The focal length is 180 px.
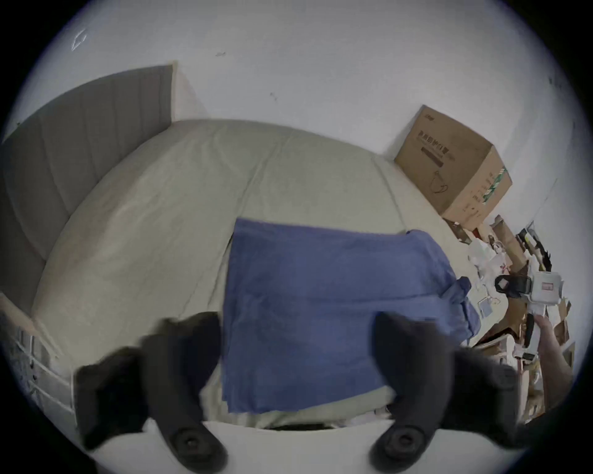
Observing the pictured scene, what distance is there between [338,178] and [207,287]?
535 mm

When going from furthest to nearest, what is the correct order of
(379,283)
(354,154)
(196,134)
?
(354,154), (196,134), (379,283)

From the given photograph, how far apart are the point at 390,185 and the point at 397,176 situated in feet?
0.71

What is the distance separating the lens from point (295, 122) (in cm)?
90.5

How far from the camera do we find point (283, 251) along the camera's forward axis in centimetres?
33.3

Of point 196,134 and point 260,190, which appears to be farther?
point 196,134

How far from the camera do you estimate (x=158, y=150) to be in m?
0.47

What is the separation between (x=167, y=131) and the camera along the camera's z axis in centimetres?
60.1

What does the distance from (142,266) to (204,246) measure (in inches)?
5.12

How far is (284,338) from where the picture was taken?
0.22m

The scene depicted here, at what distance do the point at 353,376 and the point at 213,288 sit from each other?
262mm

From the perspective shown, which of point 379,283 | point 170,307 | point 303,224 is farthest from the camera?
point 303,224

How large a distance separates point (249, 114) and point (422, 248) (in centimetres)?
107.0

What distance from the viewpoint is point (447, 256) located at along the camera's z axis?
0.50m

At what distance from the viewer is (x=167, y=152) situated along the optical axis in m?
0.47

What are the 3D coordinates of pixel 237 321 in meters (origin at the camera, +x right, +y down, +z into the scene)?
(-0.087, 0.124, 0.231)

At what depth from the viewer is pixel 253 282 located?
27.8cm

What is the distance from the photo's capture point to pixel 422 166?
2.810 ft

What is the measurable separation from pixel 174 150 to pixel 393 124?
1.26 meters

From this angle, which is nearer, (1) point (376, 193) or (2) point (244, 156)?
(2) point (244, 156)

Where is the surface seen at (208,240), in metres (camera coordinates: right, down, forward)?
(-0.168, 0.005, 0.307)

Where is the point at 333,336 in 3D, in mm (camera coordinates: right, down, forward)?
(59, 157, 248)

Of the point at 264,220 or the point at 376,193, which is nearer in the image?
the point at 264,220
